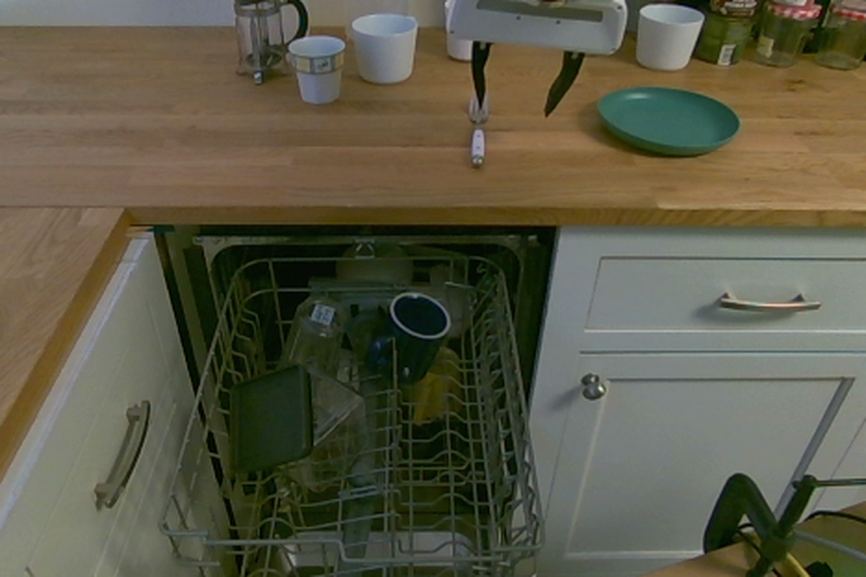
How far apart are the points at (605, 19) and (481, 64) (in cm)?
14.7
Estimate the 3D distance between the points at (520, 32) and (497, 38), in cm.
2.5
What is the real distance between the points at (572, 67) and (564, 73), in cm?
1.1
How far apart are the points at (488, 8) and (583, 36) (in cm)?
11.2
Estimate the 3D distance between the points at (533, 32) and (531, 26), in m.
0.007
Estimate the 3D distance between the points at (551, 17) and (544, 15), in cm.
0.8
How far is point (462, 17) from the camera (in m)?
0.825
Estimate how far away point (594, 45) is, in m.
0.838
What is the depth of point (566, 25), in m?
0.822
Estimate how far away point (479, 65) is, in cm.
87.7
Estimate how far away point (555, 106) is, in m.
0.912
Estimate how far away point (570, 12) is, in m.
0.813
